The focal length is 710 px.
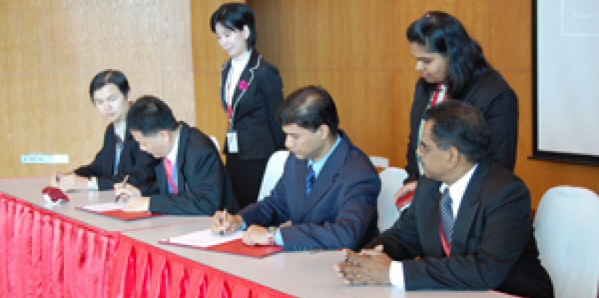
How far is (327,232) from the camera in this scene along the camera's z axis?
94.9 inches

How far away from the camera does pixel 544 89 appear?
454 cm

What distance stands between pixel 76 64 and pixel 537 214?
15.3ft

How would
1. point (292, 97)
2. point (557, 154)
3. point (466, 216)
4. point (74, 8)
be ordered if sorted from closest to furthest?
1. point (466, 216)
2. point (292, 97)
3. point (557, 154)
4. point (74, 8)

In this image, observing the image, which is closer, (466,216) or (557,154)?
(466,216)

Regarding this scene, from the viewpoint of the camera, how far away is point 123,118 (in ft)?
12.4

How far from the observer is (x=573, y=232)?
7.52ft

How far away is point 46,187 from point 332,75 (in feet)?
11.0

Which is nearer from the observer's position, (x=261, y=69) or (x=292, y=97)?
(x=292, y=97)

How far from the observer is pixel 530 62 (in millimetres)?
4656

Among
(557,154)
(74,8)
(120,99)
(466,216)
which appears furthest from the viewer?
(74,8)

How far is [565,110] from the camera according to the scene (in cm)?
440

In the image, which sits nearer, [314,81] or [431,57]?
[431,57]

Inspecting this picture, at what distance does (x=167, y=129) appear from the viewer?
10.2ft

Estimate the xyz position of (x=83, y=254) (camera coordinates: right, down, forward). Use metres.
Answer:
(-0.85, 0.41, 2.80)

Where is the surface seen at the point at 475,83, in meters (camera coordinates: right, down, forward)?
(0.68, -0.25, 2.71)

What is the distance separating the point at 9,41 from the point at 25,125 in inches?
27.6

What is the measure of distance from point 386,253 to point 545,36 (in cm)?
271

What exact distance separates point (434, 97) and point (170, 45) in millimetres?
4093

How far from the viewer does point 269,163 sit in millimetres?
3451

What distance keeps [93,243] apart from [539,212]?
1.65 meters

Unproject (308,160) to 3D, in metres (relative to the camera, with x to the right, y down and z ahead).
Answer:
(0.03, 0.05, 2.75)

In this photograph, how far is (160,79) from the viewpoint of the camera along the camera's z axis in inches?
256
